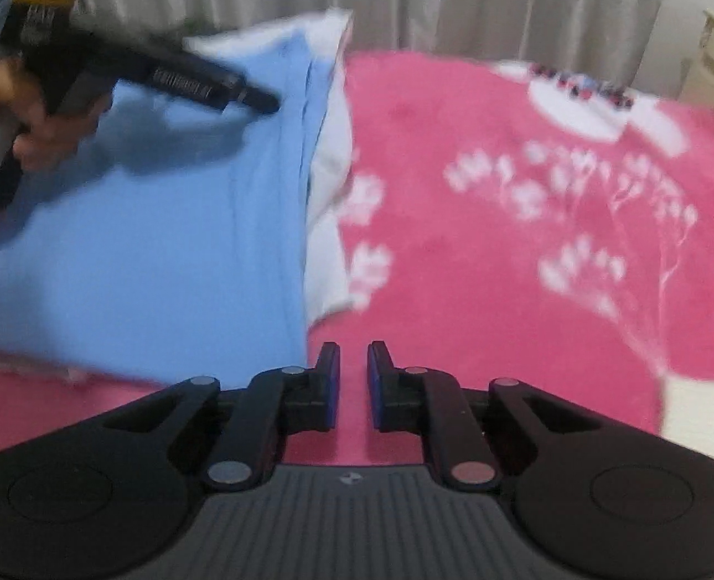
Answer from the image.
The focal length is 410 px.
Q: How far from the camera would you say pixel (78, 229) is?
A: about 22.4 cm
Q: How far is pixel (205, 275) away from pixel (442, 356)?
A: about 13.2 cm
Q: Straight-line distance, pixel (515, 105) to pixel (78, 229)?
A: about 37.3 cm
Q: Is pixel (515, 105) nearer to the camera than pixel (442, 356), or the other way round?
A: pixel (442, 356)
